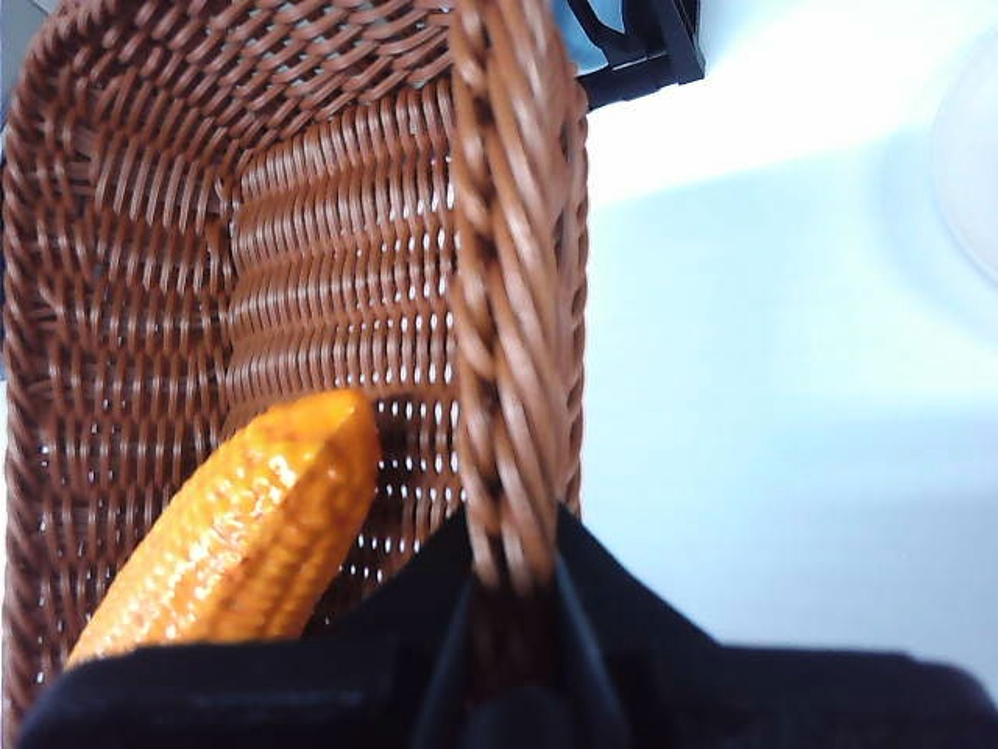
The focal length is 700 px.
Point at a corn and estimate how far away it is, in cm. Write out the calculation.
Pixel: (250, 531)
Edges: (171, 499), (314, 603)
Apparent size = sqrt((314 - 171)**2 + (603 - 499)**2) = 177 px
Real size ~ 4.4 cm
Depth = focal length * real size / apparent size = 700 * 4.4 / 177 = 17.4 cm
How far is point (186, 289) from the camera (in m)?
0.236
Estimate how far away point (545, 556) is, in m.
0.102
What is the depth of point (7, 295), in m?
0.208
